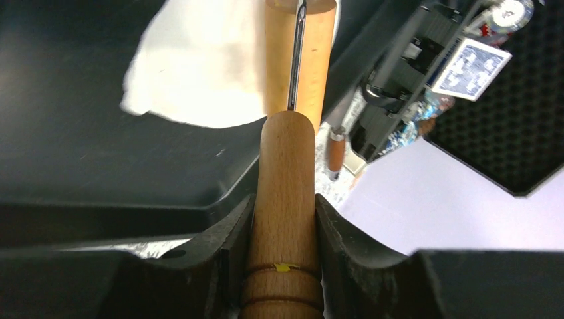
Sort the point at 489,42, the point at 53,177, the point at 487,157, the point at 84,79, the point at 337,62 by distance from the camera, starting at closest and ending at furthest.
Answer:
1. the point at 84,79
2. the point at 53,177
3. the point at 337,62
4. the point at 489,42
5. the point at 487,157

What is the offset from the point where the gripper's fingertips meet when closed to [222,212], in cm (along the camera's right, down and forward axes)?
(-6.5, 3.4, 15.4)

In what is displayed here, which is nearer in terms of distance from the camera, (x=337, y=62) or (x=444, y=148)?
(x=337, y=62)

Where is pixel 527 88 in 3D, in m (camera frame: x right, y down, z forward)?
(0.380, -0.117, 0.444)

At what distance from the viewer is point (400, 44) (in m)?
0.302

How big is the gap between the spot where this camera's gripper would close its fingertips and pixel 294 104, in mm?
57

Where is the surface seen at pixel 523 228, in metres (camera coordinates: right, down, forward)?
(0.454, 0.124, 0.540)

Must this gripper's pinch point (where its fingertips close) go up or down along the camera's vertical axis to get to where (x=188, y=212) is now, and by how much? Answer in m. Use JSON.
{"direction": "down", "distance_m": 0.029}

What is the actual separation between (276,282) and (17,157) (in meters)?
0.143

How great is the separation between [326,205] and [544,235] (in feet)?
2.031

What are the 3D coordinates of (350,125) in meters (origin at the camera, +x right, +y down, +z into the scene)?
(0.098, -0.056, 0.427)

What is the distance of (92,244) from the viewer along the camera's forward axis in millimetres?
177

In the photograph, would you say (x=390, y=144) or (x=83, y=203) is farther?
(x=390, y=144)

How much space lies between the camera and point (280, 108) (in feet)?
0.649

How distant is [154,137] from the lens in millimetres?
190

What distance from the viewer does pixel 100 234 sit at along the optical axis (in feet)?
0.604

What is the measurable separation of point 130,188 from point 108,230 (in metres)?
0.032

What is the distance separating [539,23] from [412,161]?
12.68 inches

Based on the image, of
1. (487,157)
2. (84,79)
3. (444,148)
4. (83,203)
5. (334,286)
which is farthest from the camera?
(444,148)

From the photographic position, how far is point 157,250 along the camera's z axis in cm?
26.6

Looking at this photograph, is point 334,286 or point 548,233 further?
point 548,233

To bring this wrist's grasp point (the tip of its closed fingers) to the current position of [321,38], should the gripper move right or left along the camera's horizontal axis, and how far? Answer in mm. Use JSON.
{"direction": "right", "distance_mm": 22}

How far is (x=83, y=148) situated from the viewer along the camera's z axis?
0.160 metres

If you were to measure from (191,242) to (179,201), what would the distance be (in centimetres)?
18.5

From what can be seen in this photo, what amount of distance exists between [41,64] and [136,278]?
0.427 ft

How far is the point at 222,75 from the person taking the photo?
186 millimetres

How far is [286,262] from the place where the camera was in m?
0.098
